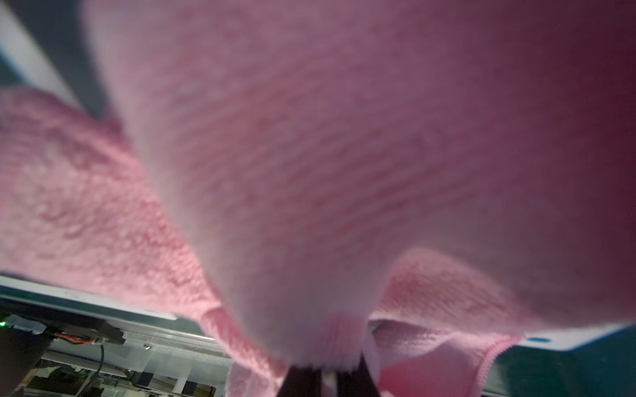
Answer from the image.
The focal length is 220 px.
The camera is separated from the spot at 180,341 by 24.5 centimetres.
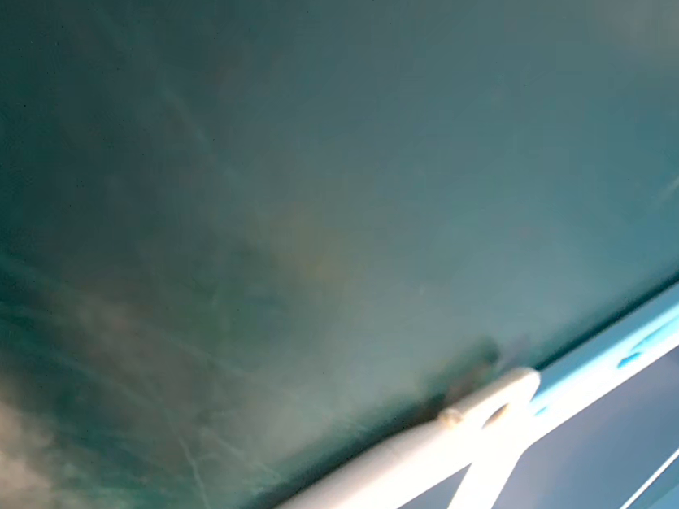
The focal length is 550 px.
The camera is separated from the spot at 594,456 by 21.1 centimetres.
